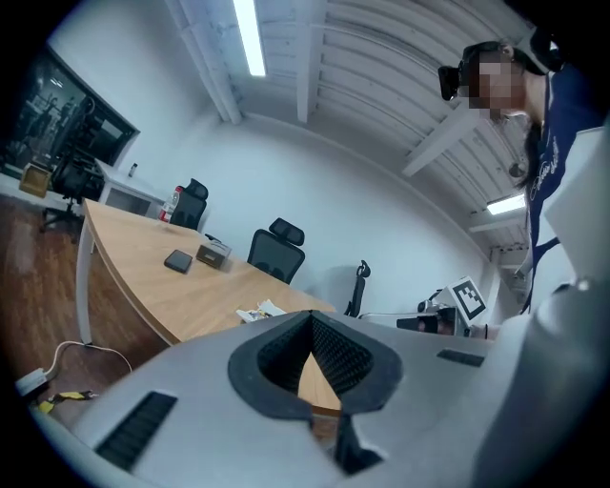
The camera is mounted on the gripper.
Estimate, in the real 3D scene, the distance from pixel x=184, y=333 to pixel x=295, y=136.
7.9 ft
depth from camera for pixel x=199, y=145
5.9 ft
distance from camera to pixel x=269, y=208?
5.8 ft
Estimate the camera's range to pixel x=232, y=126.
6.1 ft
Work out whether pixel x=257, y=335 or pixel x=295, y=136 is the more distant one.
pixel x=295, y=136
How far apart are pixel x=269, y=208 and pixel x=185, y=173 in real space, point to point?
5.1 ft
